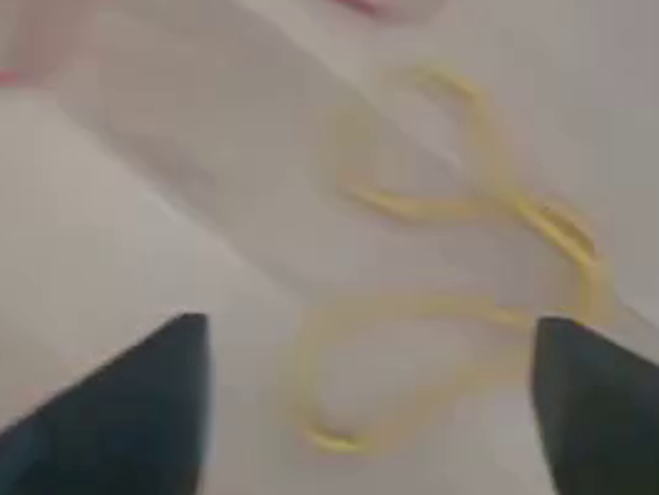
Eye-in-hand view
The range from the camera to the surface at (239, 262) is 19.0 cm.
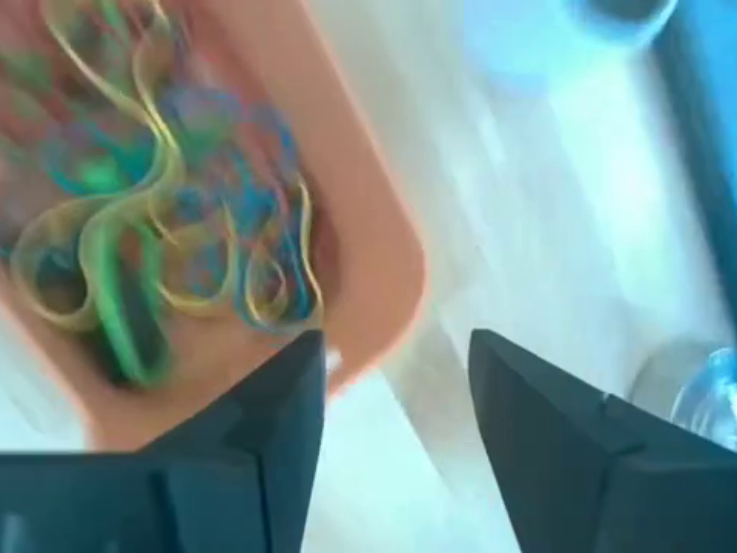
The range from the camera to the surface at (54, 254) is 19.6 cm.
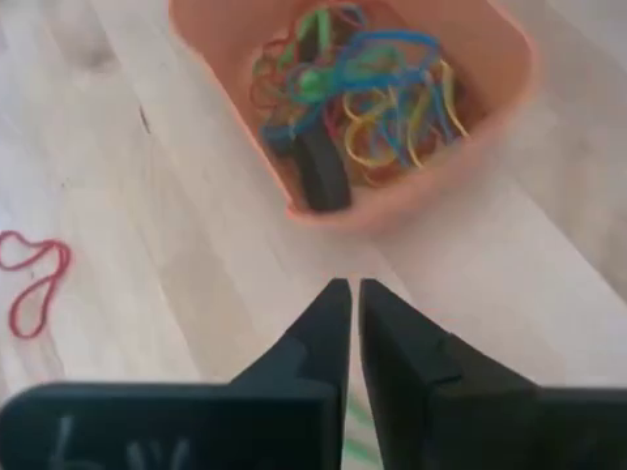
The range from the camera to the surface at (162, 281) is 30.3 cm.
